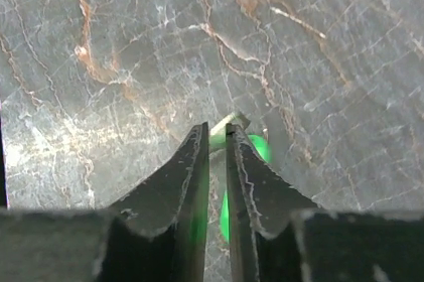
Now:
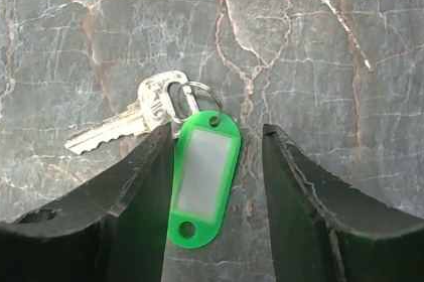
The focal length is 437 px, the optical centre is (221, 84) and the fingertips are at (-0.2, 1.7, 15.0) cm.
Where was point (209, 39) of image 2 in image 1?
[221, 64]
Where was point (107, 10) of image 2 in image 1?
[138, 78]
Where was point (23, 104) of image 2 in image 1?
[107, 173]
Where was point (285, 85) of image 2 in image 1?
[284, 69]
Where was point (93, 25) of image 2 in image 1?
[133, 92]
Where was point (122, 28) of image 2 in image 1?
[157, 84]
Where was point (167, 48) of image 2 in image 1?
[197, 83]
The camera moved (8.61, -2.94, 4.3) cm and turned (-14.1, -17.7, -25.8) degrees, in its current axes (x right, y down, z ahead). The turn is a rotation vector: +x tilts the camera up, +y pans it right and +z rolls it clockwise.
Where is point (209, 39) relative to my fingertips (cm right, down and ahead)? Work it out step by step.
Match in image 1: (221, 64)
Lens distortion: small
Corrected for the turn = (221, 64) rotated by (14.1, 17.7, 25.8) degrees = (395, -14)
Disparity in x = 395 - 209 = 186 px
Pixels from centre = 395 - 221 = 174 px
Depth = (focal length * move right - pixels from centre * move ahead) / disparity = (437 * 8.61 - 174 * 4.3) / 186 = (3762.57 - 748.2) / 186 = 3014.37 / 186 = 16.2 cm
Right of the camera = (x - centre x) * depth / focal length = (209 - 221) * 16.2 / 437 = -0.4 cm
Down from the camera = (y - centre y) * depth / focal length = (39 - 84) * 16.2 / 437 = -1.7 cm
Offset = (right, down, depth) - fingertips = (-0.4, -1.7, 16.2) - (-0.2, 1.7, 15.0) = (-0.2, -3.4, 1.2) cm
Between the fingers? no
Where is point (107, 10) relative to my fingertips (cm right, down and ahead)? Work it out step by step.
Match in image 1: (138, 78)
Lens distortion: small
Corrected for the turn = (138, 78) rotated by (14.1, 17.7, 25.8) degrees = (306, -35)
Disparity in x = 306 - 107 = 199 px
Pixels from centre = 306 - 221 = 85 px
Depth = (focal length * move right - pixels from centre * move ahead) / disparity = (437 * 8.61 - 85 * 4.3) / 199 = (3762.57 - 365.5) / 199 = 3397.07 / 199 = 17.1 cm
Right of the camera = (x - centre x) * depth / focal length = (107 - 221) * 17.1 / 437 = -4.5 cm
Down from the camera = (y - centre y) * depth / focal length = (10 - 84) * 17.1 / 437 = -2.9 cm
Offset = (right, down, depth) - fingertips = (-4.5, -2.9, 17.1) - (-0.2, 1.7, 15.0) = (-4.3, -4.6, 2.1) cm
Between the fingers? no
